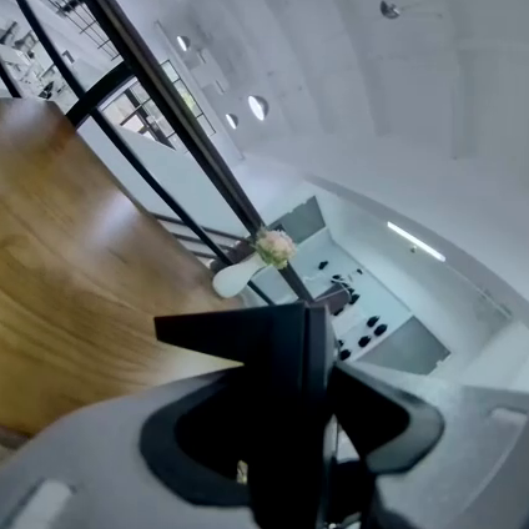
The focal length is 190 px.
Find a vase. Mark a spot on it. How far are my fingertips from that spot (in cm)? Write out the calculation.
Where the fingertips would meet: pixel (295, 361), depth ≈ 11.0 cm
Vase: pixel (231, 281), depth ≈ 76.3 cm
Forward = object depth − fingertip depth = 76.3 − 11.0 = 65.3 cm
Right of the fingertips ≈ -22.2 cm
Down from the fingertips ≈ -2.6 cm
Distance = √(forward² + right² + down²) = √(65.3² + (-22.2)² + (-2.6)²) = 69.0 cm
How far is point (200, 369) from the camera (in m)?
0.419
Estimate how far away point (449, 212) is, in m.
1.518
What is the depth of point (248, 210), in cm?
88.1
